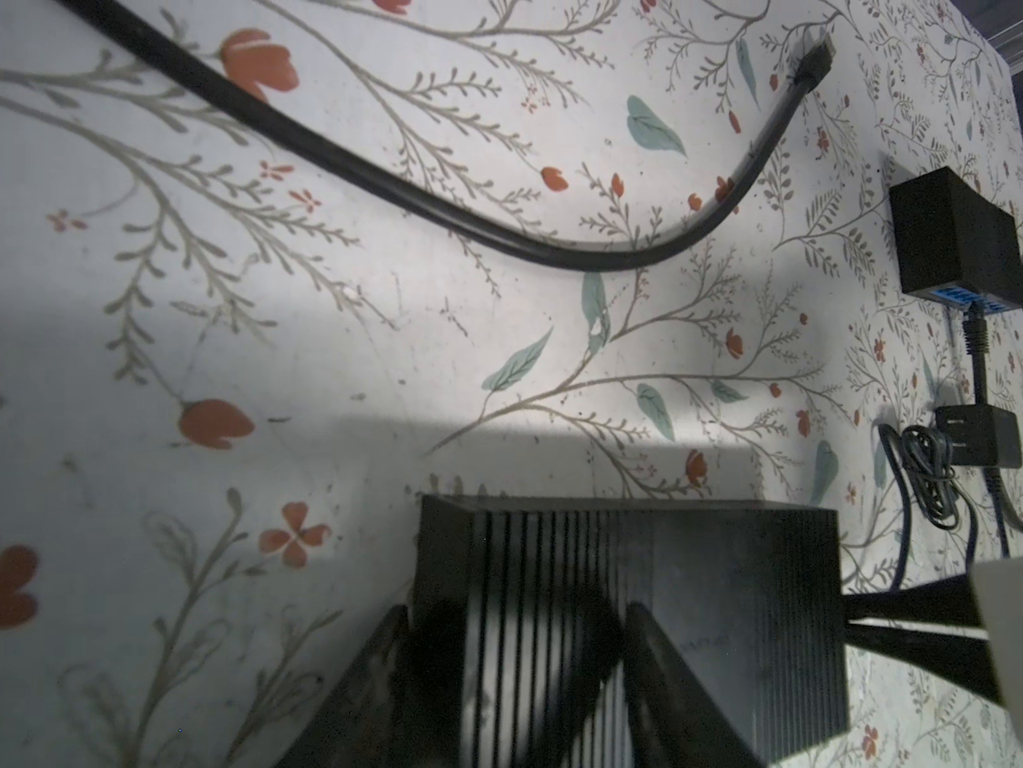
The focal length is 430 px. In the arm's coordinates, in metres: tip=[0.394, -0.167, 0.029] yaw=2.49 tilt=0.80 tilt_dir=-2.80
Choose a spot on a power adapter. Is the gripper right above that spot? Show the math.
Power adapter: pixel (982, 427)
Going straight down, the gripper lands at: (511, 633)
Error right in the image ≈ 0.317 m
Error up in the image ≈ 0.054 m
Image right, in the arm's axes = (cos(yaw), sin(yaw)) = (cos(2.49), sin(2.49)) = (-0.795, 0.606)
Image up, in the arm's axes = (-sin(yaw), cos(yaw)) = (-0.606, -0.795)
Move = error right * image right + error up * image up = 0.317 * (-0.795, 0.606) + 0.054 * (-0.606, -0.795) = (-0.285, 0.149) m
New position = tip + move = (0.394, -0.167) + (-0.285, 0.149) = (0.109, -0.018) m
Length of the move = sqrt((-0.285)^2 + 0.149^2) = 0.322 m
Lined up (within 0.02 m)? 0.322 >= 0.02, so no
